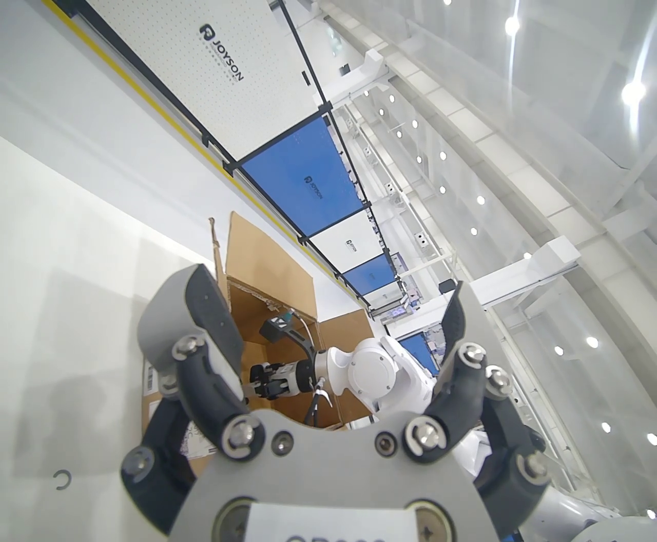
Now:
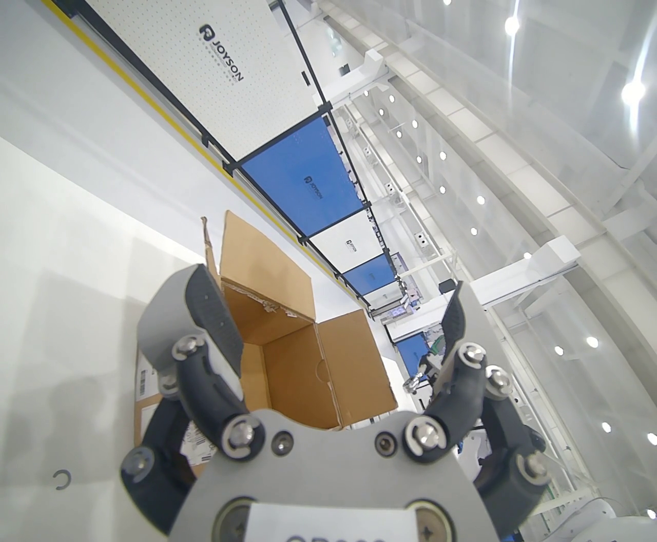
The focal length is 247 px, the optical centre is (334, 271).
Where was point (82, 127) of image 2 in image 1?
[83, 126]
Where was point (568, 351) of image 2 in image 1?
[568, 352]
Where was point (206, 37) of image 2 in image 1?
[206, 36]
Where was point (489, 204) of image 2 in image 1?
[489, 204]
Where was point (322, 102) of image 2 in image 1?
[322, 102]
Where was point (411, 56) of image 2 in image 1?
[412, 56]
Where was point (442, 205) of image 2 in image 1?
[442, 205]
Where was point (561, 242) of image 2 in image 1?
[561, 242]
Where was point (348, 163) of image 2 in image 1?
[348, 163]
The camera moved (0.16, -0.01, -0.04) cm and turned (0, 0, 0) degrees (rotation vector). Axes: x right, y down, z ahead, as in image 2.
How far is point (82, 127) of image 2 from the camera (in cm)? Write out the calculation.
Same point in image 1: (83, 126)
Lens distortion: too large to triangulate
Estimated depth: about 110.3 cm
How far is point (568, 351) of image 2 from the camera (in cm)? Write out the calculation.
Same point in image 1: (568, 352)
Lens distortion: too large to triangulate
Estimated depth: about 499.7 cm
